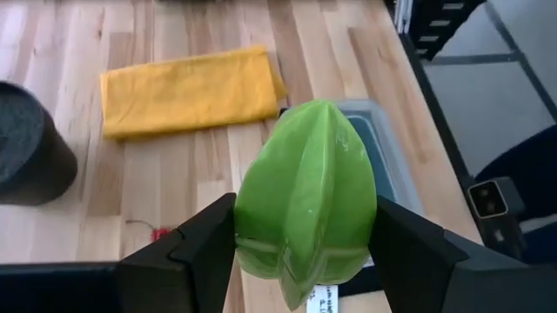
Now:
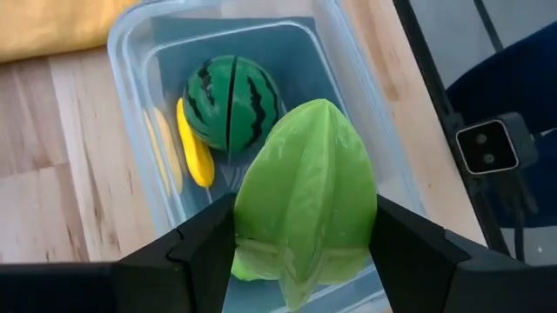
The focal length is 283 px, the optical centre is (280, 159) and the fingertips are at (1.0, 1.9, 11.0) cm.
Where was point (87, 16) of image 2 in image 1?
[248, 103]
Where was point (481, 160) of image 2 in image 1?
[486, 208]
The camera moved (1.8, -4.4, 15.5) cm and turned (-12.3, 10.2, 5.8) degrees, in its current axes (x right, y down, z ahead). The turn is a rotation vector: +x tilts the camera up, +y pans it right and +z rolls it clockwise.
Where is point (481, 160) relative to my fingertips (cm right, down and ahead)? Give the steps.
In image 1: (486, 208)
Lens distortion: small
Corrected for the turn = (486, 208) rotated by (12.3, -10.2, -5.8) degrees = (417, 128)
Disparity in x = 417 − 481 = -64 px
Pixels from centre = 417 − 280 = 137 px
Depth = (focal length × move right − pixels from centre × move ahead) ÷ disparity = (283 × 1.8 − 137 × 15.5) ÷ (-64) = (509.4 − 2123.5) ÷ (-64) = -1614.1 ÷ (-64) = 25.2 cm
Right of the camera ≈ 18.2 cm
Down from the camera ≈ 0.1 cm
From the fingertips = (right, down, depth) − fingertips = (18.2, 0.1, 25.2) − (1.0, 1.9, 11.0) = (17.2, -1.8, 14.2) cm
Between the fingers? no
